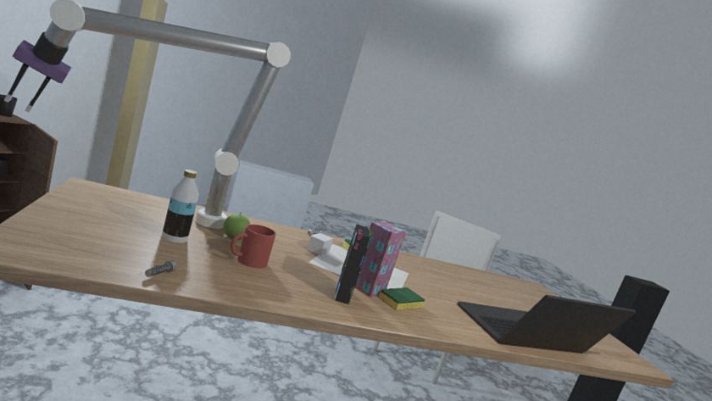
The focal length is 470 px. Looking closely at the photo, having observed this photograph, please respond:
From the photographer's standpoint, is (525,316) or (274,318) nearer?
(274,318)

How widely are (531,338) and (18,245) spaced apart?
117.8cm

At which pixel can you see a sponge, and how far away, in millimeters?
[402, 298], 1206 millimeters

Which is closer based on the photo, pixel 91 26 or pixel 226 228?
pixel 91 26

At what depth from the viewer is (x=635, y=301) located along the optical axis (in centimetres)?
251.1

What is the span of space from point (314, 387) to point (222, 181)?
1324 mm

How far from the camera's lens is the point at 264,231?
4.008 feet

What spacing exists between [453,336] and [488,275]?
0.691 metres

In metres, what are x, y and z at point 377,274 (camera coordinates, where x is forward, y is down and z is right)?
(1.203, 0.190, 0.055)

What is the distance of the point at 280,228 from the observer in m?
1.542

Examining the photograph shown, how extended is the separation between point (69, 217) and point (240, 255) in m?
0.415

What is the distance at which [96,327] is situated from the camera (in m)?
2.144

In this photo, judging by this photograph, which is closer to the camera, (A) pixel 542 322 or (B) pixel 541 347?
(A) pixel 542 322

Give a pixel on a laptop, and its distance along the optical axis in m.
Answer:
(549, 323), 1.158 m

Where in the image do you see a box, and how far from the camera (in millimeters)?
(380,258), 1200 millimeters

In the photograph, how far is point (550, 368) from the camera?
1204 millimetres

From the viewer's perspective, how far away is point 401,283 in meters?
1.391

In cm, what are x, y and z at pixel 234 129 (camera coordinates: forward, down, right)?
(130.1, -19.9, -34.0)

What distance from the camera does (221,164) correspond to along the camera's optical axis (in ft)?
4.259

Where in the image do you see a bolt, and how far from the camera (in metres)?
[166, 268], 0.984 metres

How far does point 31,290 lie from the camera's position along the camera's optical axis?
2264 millimetres
